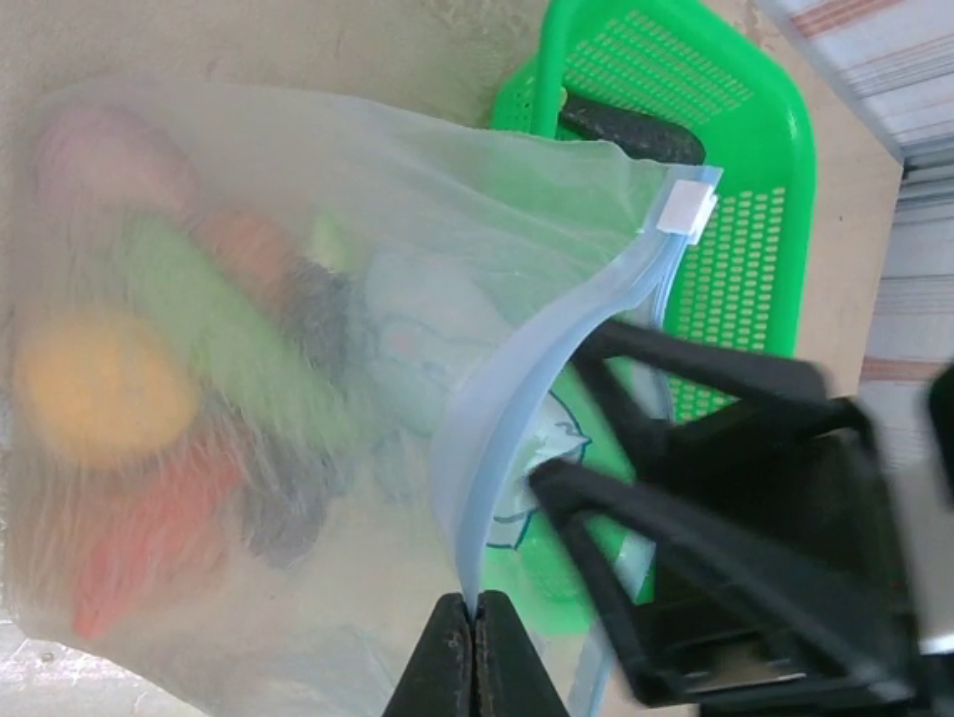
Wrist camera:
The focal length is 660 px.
Sweeping sideways from the photo's centre, which direction gets you to the white slider before you hit the edge, left or right? Right.
As a shutter curtain closes across the frame starting from the right, which is hidden last, the yellow-orange fruit at (101, 387) or the white slider? The yellow-orange fruit.
Which would a tape measure from the camera show a bigger reading for, the orange carrot or the white slider? The orange carrot.
For someone facing the lens head-on, which arm, right or left, could reach the green pod without crossing their body? Right.
In a camera coordinate system whose z axis points into the scene, would the white slider sit at a higher z than the yellow-orange fruit at (101, 387)? No.
Discarding the one that sits lower in the picture, which of the white slider or the yellow-orange fruit at (101, 387) is kept? The white slider.
